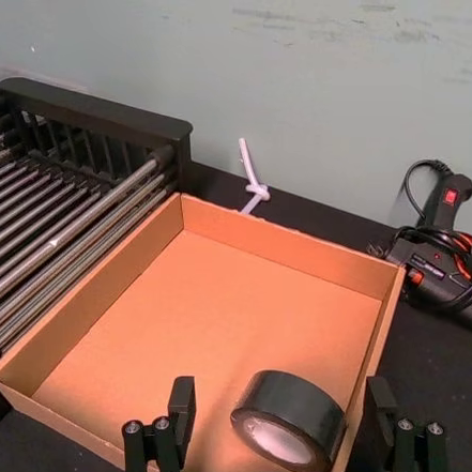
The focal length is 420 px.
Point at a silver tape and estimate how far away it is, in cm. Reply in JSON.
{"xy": [289, 419], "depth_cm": 20.2}
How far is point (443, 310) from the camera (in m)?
0.324
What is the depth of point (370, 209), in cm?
42.2
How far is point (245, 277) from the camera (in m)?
0.352
